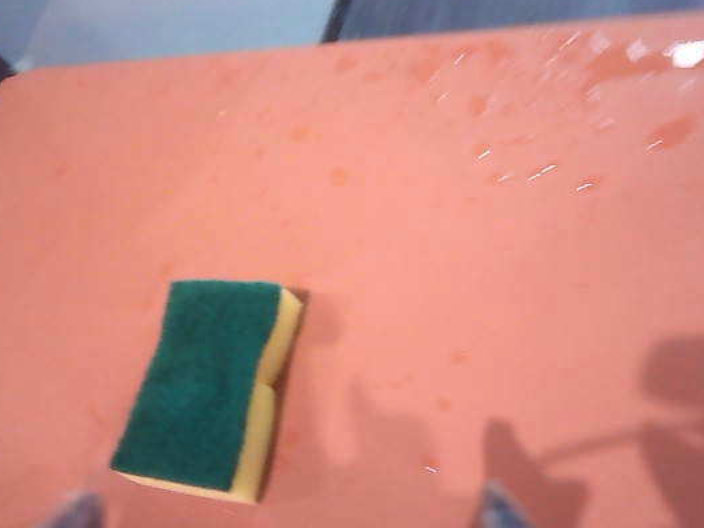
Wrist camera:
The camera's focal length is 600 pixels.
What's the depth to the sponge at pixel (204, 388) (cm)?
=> 30.0
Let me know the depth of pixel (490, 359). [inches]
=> 11.1
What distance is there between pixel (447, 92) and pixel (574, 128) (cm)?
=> 8.2
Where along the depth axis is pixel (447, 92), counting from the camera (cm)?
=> 37.2
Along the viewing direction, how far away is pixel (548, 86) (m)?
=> 0.347
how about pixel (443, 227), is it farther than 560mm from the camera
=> no
